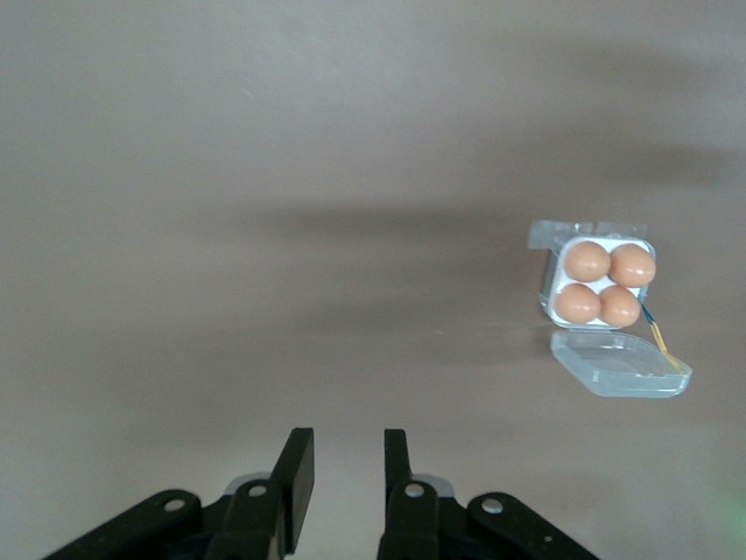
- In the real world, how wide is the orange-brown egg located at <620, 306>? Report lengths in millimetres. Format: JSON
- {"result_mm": 40}
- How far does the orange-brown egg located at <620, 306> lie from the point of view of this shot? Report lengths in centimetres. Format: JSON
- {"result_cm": 45.9}
